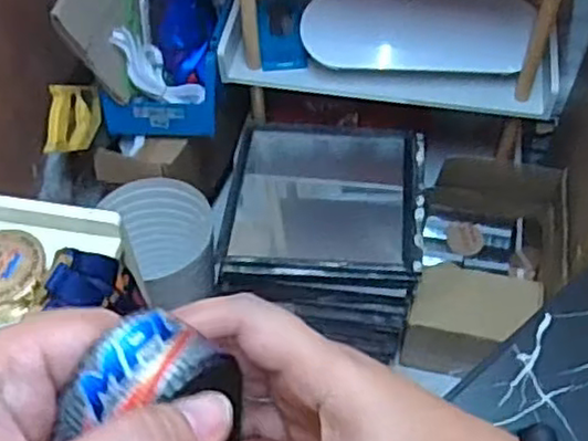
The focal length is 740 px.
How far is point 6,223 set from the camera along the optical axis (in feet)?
2.38

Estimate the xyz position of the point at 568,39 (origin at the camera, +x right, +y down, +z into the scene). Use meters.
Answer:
(0.603, -0.396, 1.563)

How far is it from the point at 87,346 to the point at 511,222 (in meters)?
1.39

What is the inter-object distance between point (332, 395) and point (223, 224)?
1.05 m

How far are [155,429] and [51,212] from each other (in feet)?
1.85

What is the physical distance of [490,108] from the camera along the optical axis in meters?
1.34

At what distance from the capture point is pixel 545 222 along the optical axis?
1.49 meters

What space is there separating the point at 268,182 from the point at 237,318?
1.34 m

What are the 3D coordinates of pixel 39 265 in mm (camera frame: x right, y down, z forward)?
(-215, 38, 661)

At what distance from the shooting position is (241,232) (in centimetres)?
159.3

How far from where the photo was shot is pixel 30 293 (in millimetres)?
647

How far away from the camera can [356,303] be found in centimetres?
130.2

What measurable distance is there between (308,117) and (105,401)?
1.42m

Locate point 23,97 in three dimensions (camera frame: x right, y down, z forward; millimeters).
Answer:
(-490, -228, 1407)

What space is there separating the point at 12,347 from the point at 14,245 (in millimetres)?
504

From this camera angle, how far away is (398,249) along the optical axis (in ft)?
4.11

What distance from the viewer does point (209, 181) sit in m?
1.50

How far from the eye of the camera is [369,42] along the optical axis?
1387mm
